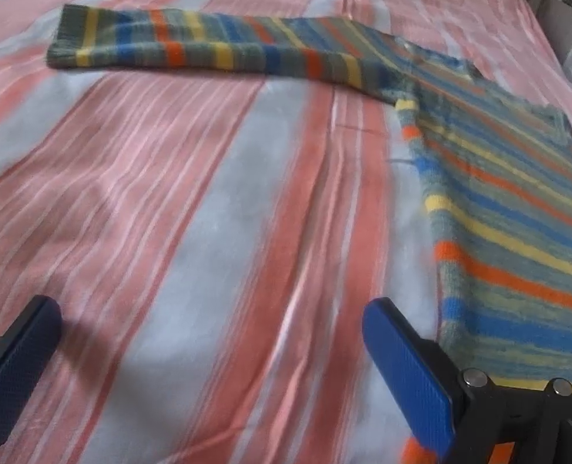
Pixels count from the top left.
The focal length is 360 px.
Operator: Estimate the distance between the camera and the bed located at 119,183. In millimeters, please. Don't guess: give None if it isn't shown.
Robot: 131 mm
